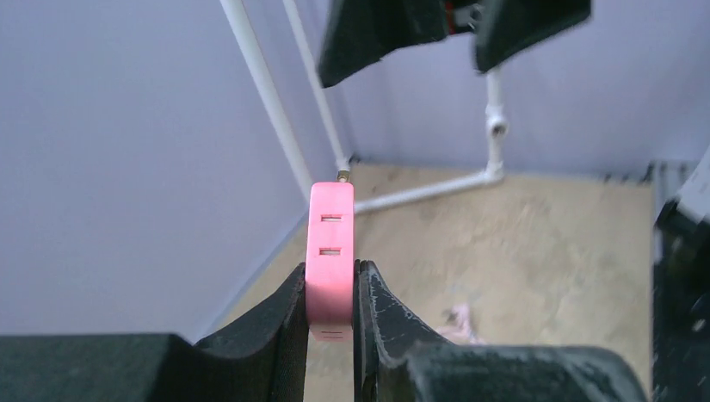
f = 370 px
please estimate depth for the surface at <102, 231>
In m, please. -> Around 0.599 meters.
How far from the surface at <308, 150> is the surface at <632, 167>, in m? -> About 0.748 meters.
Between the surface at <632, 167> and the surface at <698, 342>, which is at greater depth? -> The surface at <632, 167>, I'd say.
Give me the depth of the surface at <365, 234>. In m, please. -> About 0.835 meters from the camera.
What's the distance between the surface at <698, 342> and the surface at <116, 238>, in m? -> About 0.878 meters apart.
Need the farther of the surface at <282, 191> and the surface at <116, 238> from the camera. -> I think the surface at <282, 191>.
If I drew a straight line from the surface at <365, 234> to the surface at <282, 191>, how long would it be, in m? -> That's roughly 0.255 meters.
